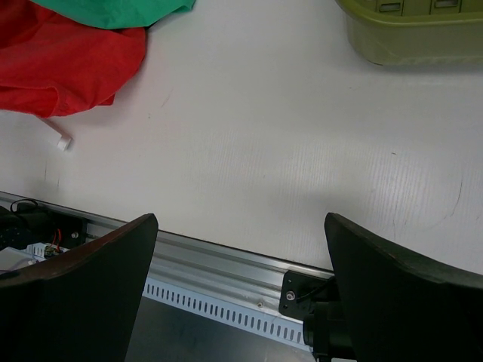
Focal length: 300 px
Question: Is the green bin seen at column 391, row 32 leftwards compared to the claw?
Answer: No

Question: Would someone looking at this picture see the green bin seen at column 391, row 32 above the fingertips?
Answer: Yes

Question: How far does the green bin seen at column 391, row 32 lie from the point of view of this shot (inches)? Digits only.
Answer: 11.1

